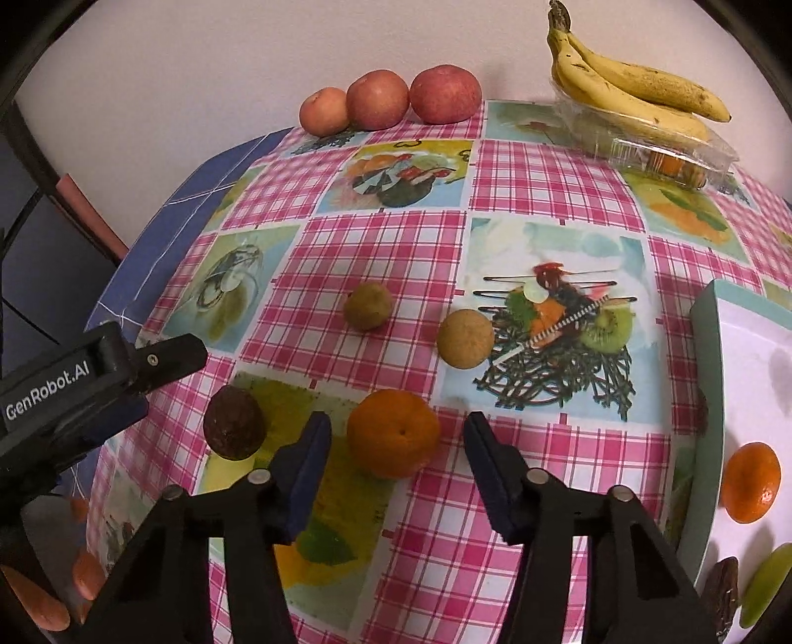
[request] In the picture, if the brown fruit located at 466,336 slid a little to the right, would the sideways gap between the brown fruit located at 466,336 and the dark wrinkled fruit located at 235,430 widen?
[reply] Yes
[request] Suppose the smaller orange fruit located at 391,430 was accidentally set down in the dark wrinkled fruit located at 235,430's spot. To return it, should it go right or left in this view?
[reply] Right
